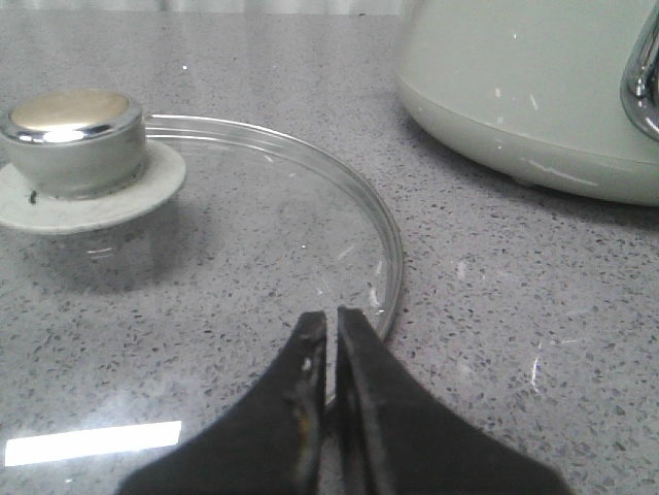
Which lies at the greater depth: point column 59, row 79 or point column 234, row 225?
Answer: Farther: point column 59, row 79
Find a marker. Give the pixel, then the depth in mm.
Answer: I can't tell, because I don't see any marker.
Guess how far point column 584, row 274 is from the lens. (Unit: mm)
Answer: Somewhere near 222 mm.
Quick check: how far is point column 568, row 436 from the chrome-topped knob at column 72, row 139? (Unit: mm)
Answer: approx 185 mm
